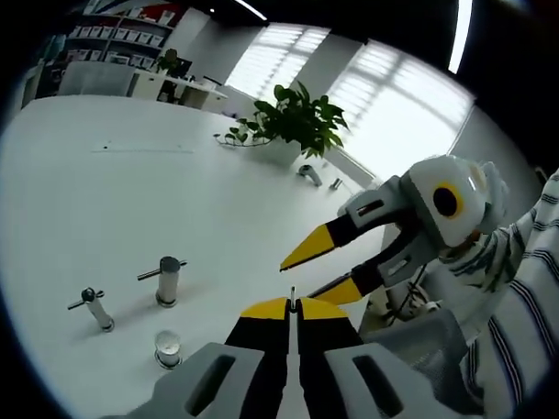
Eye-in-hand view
Where along the depth axis is the seemingly bare upright pin at (x=168, y=348), counting from the camera? Measure in cm. 9.0 centimeters
Let me know the depth of the spot at (x=292, y=76). Measure in cm. 256.6 centimeters
Give the range difference of the spot at (x=408, y=322) relative to the spot at (x=264, y=311). Measure in cm. 12.4 centimeters
Less than 40 centimeters between the lens and the spot at (x=134, y=278)? (Y/N) Y
How far back from the lens is the spot at (x=306, y=287)? Measure in cm. 30.9 centimeters
Give me the range from the camera to the spot at (x=258, y=119). Measure in cm. 70.4 centimeters
Estimate depth: the spot at (x=128, y=182). Measure in cm. 26.7 centimeters
